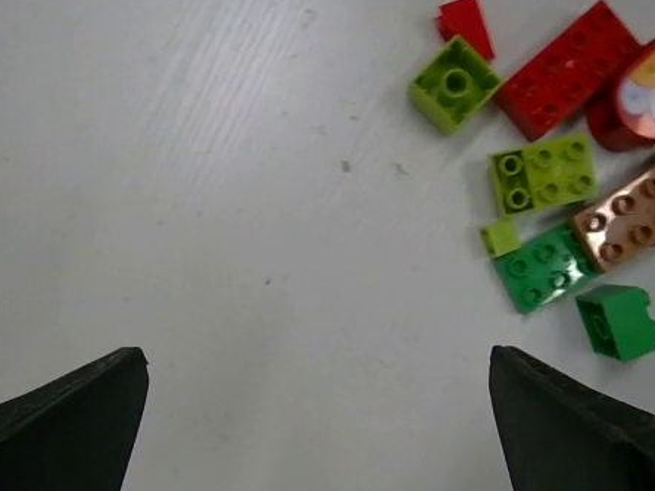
If the small red studded plastic brick seen at <595, 46> were slid straight toward the green brick seen at <458, 83>, would it move right or left across the image?

left

If someone looks at a mirrored copy of this photo, which side, left or right, should they search for the small red studded plastic brick seen at <595, 46>?

left

For the green brick seen at <458, 83> to switch to the other side of the gripper, must it move left or right in the camera's view?

left

